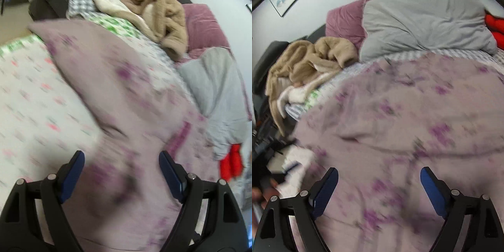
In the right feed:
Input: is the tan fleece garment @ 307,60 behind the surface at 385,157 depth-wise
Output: Yes
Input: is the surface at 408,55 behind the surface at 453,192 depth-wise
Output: Yes
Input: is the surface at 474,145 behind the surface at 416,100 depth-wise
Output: No
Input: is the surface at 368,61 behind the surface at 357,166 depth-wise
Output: Yes
